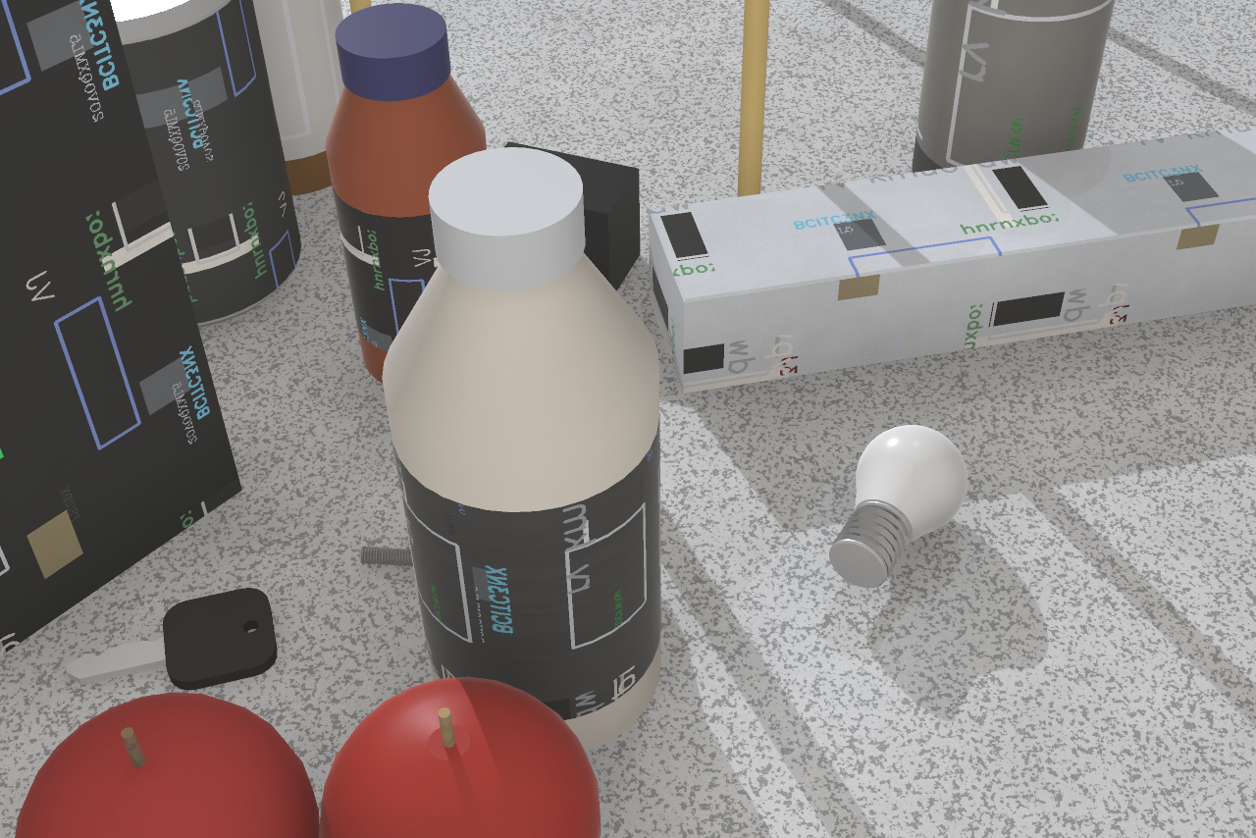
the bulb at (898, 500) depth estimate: 41 centimetres
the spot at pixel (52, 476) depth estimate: 39 centimetres
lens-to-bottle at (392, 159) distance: 42 centimetres
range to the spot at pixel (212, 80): 45 centimetres
